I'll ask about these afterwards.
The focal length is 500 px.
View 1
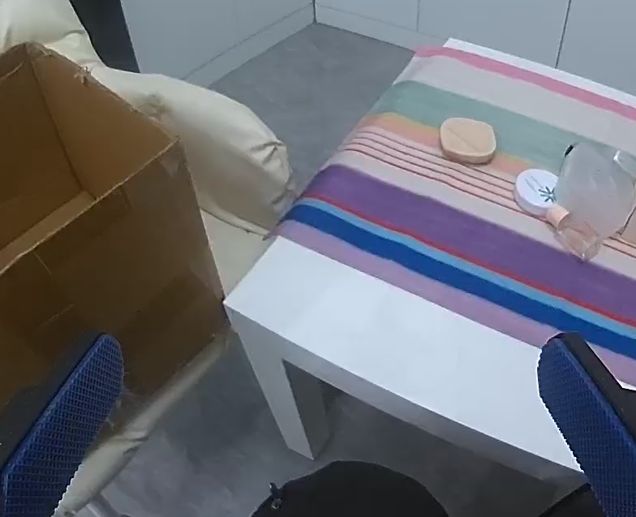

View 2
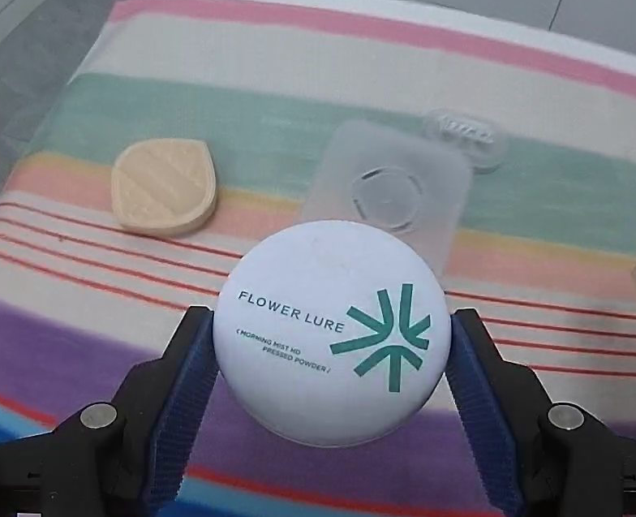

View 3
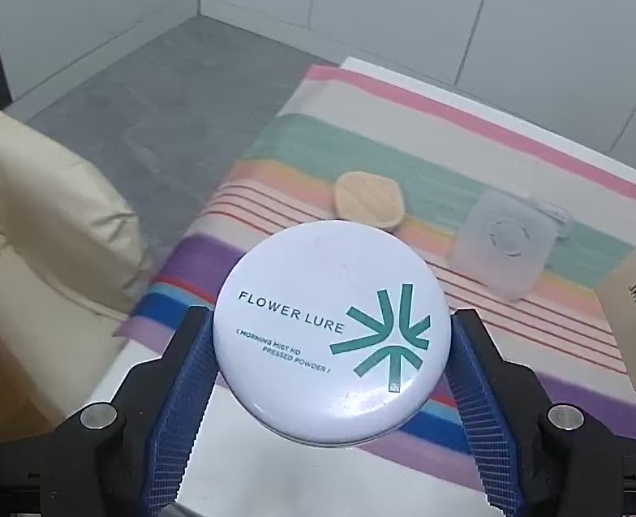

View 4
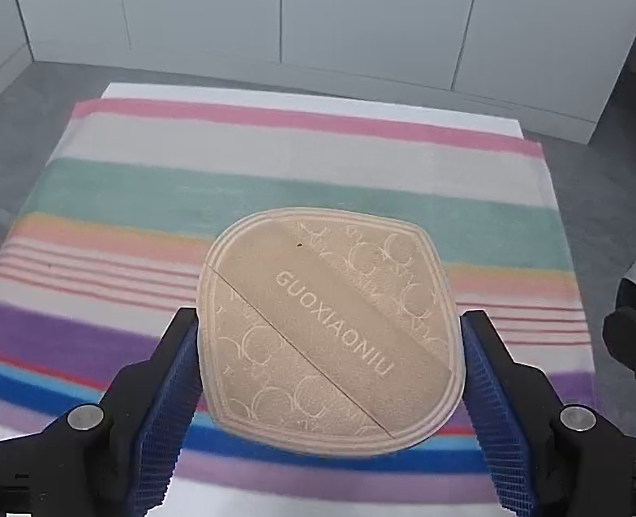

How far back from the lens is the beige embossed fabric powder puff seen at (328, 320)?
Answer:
approximately 110mm
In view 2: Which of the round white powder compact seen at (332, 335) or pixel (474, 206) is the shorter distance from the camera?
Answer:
the round white powder compact seen at (332, 335)
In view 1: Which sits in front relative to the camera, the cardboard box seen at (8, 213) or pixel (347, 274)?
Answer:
pixel (347, 274)
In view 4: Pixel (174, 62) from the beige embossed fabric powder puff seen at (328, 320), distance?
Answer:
approximately 1429mm
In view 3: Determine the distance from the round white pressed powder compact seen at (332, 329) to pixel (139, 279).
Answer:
approximately 316mm
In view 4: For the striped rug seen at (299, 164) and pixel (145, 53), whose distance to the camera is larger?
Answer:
pixel (145, 53)
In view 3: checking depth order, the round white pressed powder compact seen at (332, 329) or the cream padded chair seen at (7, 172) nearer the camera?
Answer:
the round white pressed powder compact
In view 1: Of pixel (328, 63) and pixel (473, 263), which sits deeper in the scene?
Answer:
pixel (328, 63)
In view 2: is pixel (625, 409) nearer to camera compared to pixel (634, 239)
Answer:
yes
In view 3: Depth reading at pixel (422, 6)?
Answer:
approximately 1160mm
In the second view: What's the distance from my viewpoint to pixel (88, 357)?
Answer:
approximately 238mm
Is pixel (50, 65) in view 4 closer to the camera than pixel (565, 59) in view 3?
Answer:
no
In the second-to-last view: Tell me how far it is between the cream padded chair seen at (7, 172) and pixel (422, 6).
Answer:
approximately 1126mm
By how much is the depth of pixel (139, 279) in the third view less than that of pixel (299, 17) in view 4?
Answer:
783mm
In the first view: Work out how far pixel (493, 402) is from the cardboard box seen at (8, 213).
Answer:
approximately 545mm
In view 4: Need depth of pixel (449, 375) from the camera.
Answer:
approximately 107mm
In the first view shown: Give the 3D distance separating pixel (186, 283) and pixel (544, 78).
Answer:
approximately 550mm
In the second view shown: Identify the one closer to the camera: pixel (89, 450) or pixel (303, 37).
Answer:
pixel (89, 450)
